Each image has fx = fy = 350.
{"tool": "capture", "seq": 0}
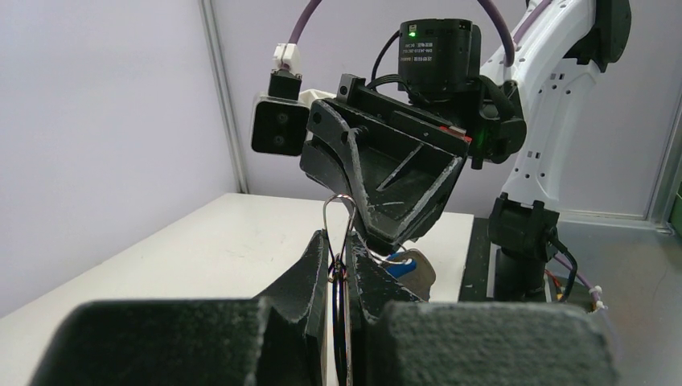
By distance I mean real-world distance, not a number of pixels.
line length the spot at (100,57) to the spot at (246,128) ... 37.7 centimetres
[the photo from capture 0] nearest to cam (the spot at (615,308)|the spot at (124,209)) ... the spot at (615,308)
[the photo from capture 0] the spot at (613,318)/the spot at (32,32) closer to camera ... the spot at (613,318)
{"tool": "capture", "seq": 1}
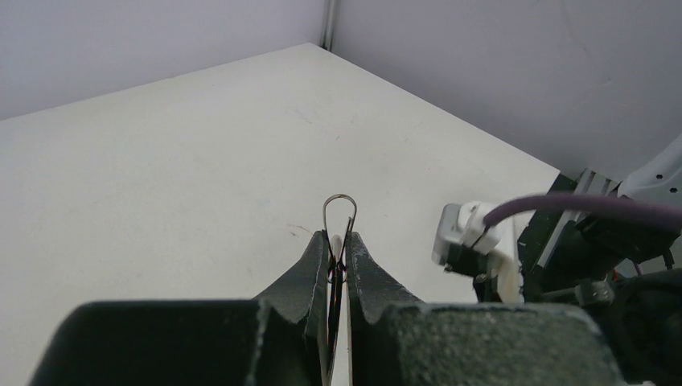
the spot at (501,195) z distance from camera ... 59.9 centimetres
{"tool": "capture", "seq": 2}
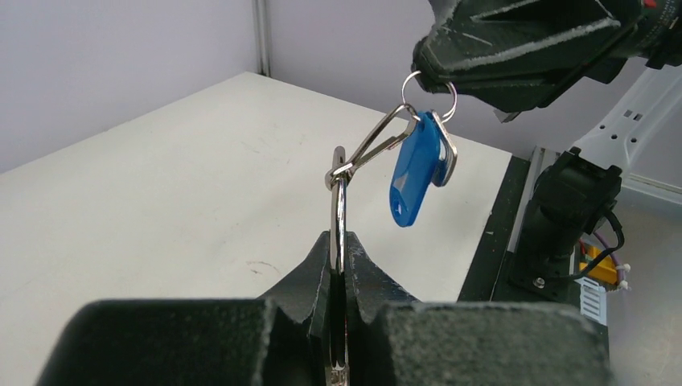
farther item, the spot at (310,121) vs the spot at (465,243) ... the spot at (310,121)
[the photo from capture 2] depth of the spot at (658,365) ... 37.9 centimetres
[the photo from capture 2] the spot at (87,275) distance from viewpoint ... 42.1 centimetres
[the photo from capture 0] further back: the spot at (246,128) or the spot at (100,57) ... the spot at (246,128)
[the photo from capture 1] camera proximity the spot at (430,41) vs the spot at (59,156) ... the spot at (59,156)
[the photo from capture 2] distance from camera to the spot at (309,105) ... 81.4 centimetres
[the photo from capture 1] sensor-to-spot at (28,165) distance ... 48.1 centimetres
